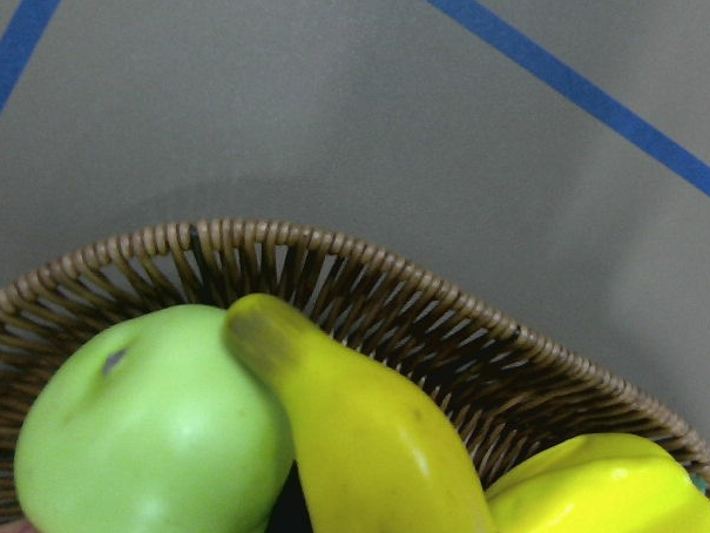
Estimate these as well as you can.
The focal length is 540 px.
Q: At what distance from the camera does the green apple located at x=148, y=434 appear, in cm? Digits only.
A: 12.5
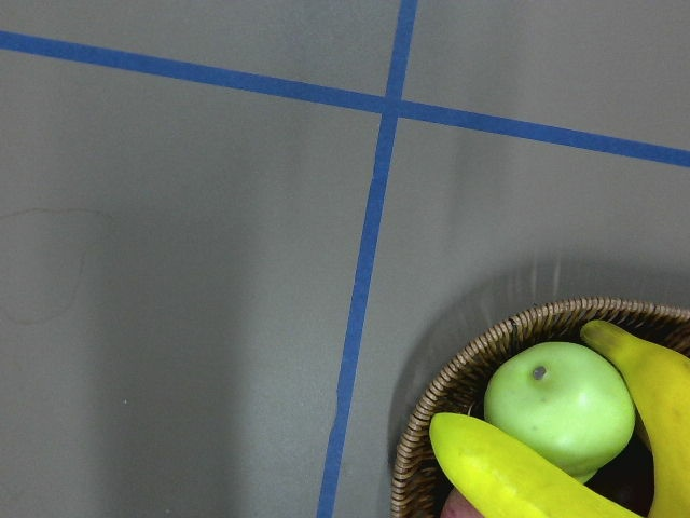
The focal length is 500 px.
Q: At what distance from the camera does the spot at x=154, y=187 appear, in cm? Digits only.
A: 29.6
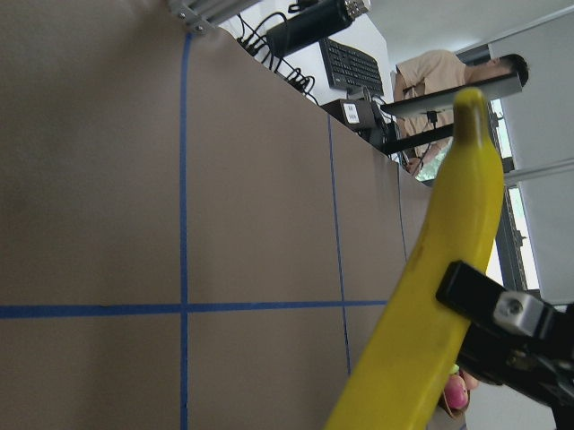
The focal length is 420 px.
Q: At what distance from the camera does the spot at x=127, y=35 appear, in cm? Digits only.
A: 46.6
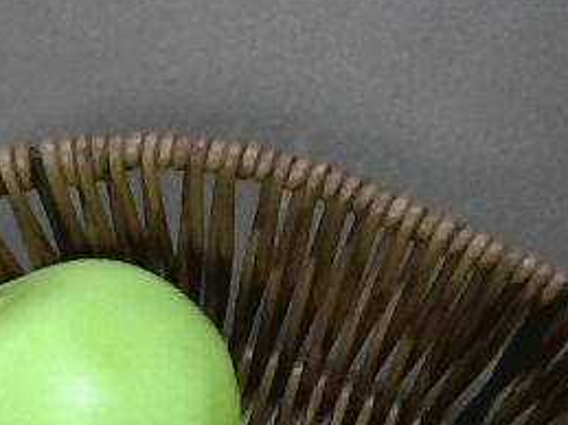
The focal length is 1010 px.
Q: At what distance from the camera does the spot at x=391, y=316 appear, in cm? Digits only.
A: 20.5
